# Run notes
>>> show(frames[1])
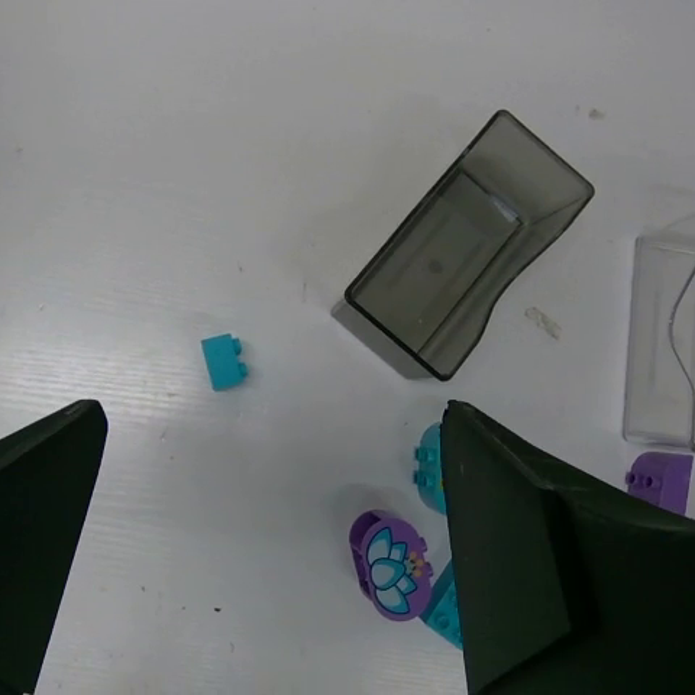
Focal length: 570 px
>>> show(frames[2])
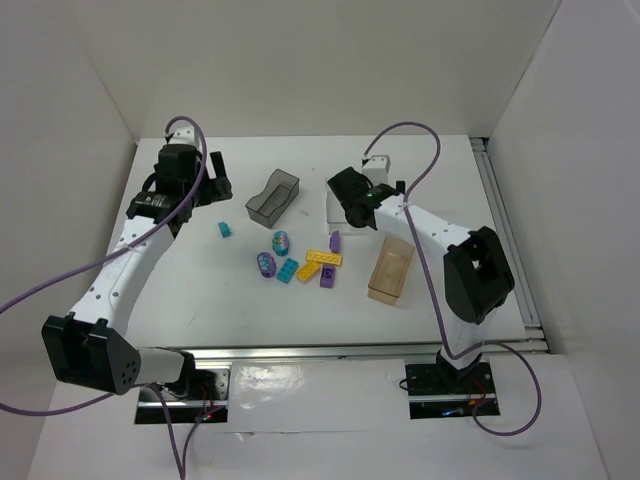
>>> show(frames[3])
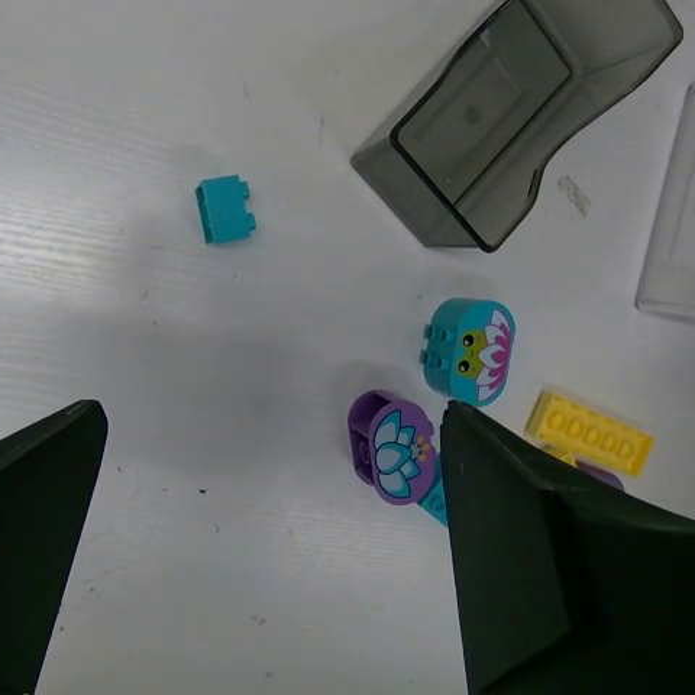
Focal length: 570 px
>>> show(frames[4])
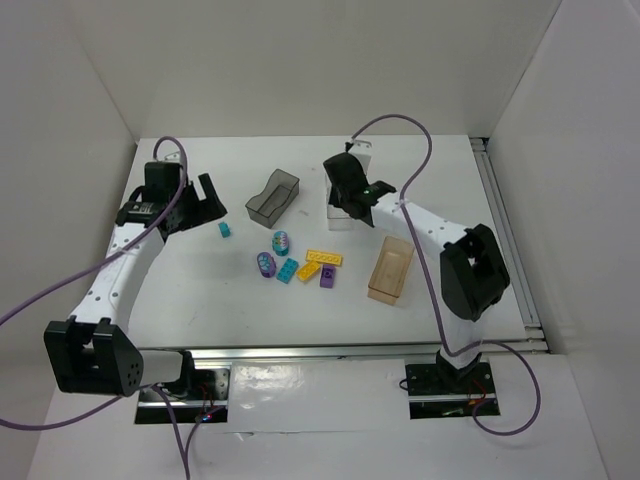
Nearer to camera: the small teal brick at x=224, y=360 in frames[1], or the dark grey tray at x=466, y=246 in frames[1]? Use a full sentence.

Out of the small teal brick at x=224, y=360 in frames[1] and the dark grey tray at x=466, y=246 in frames[1], closest to the camera is the small teal brick.

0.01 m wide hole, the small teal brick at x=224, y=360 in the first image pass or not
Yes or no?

No

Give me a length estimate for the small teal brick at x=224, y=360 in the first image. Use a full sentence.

Judging from the image, the small teal brick at x=224, y=360 in the first image is about 0.033 m long.

